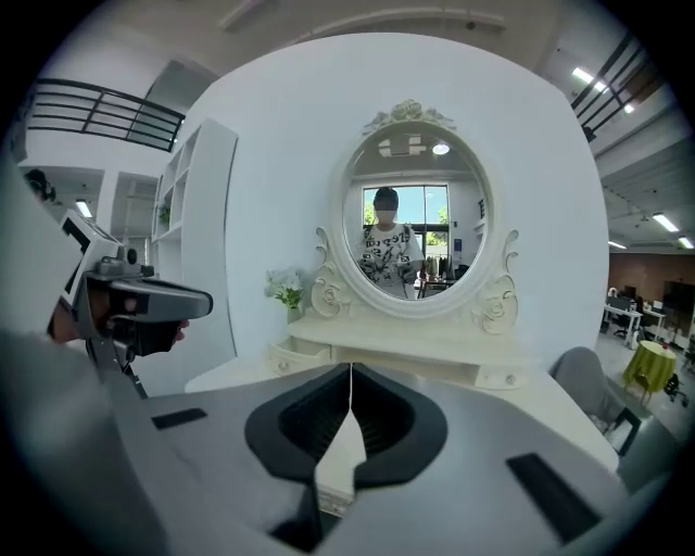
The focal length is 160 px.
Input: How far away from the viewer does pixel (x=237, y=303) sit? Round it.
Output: Estimated at 32 inches.
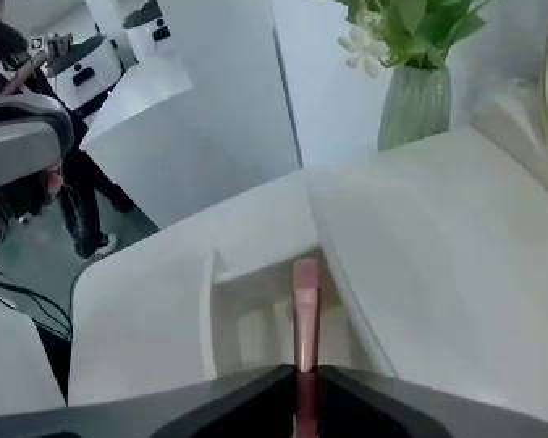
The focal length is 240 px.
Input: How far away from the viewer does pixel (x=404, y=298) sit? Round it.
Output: Estimated at 3 inches.
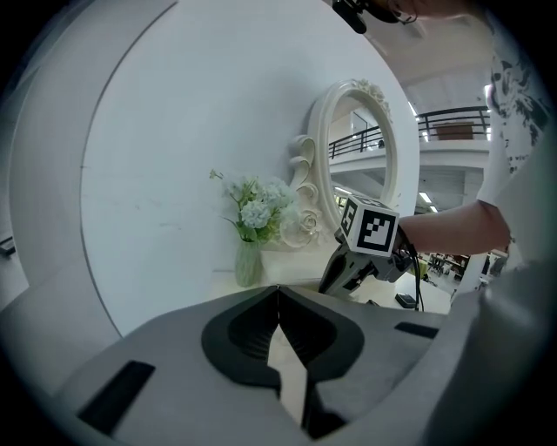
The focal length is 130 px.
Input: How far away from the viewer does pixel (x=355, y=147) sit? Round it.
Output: Estimated at 141 inches.
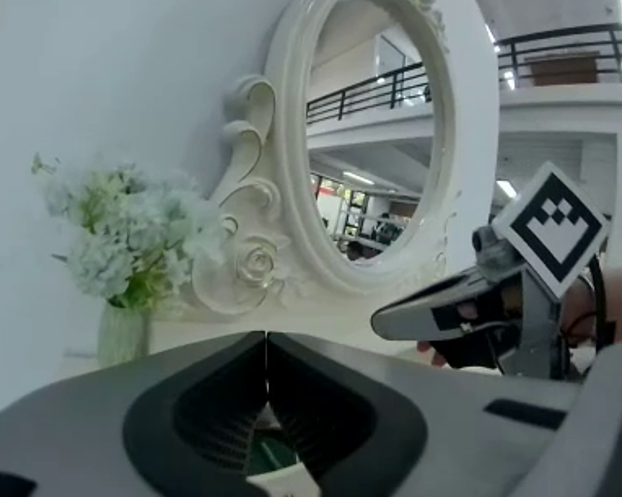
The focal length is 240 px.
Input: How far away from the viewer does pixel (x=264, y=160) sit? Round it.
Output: Estimated at 12 inches.
